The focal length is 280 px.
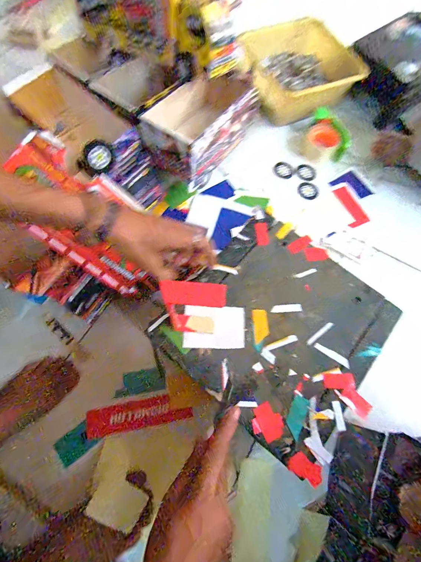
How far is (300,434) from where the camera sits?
13.61 inches

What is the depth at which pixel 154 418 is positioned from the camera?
0.53 meters

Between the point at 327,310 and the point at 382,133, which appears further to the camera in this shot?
the point at 382,133

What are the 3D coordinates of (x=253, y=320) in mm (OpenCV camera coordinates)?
(62, 58, 399)

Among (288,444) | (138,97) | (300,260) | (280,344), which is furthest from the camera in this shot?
(138,97)

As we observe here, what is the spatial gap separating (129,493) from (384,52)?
3.685 feet

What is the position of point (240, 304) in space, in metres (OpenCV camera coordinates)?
(0.044, 0.035, 0.406)

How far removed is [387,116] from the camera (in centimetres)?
72.0

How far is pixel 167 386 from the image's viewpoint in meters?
0.55

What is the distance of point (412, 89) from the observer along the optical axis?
0.69 meters

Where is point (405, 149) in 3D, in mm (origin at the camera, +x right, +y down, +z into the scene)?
(484, -327, 687)

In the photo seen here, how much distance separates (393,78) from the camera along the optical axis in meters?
0.70

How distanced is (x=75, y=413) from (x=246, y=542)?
1.300 feet

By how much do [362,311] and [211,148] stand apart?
43.9 centimetres

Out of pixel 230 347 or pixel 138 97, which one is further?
pixel 138 97

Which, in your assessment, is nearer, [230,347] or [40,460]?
[230,347]

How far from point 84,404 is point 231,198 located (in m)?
0.56

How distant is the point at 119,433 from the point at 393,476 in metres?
0.45

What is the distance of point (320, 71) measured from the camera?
2.499 ft

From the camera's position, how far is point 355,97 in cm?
72.7

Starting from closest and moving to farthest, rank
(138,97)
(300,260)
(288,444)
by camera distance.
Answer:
(288,444), (300,260), (138,97)

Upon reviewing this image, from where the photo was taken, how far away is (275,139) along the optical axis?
759 mm

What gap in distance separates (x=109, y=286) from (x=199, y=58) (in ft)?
1.55
